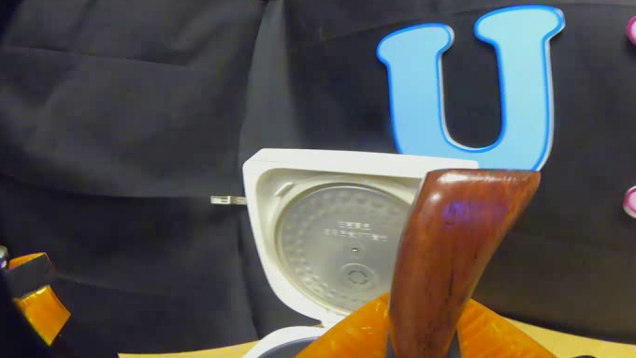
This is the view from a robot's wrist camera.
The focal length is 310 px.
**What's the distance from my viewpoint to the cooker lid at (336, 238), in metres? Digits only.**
0.311

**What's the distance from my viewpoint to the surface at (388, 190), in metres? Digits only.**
0.261

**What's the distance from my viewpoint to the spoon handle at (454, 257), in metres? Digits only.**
0.066

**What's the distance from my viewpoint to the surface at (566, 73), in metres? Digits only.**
0.257

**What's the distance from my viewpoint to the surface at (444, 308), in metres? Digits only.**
0.070

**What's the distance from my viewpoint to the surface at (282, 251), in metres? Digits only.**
0.334

